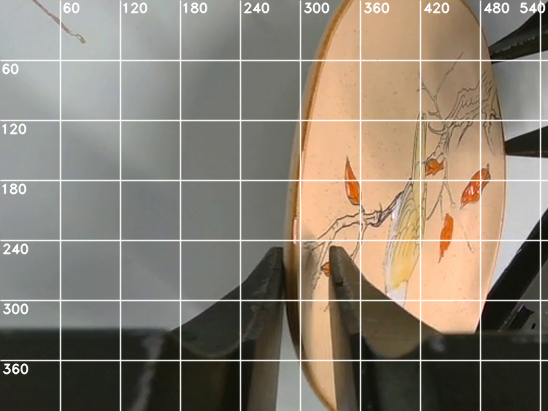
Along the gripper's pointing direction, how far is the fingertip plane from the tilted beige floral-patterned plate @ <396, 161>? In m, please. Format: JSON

{"value_m": 0.055}

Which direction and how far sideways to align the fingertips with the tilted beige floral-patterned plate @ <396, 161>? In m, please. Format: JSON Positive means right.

{"right_m": 0.041}

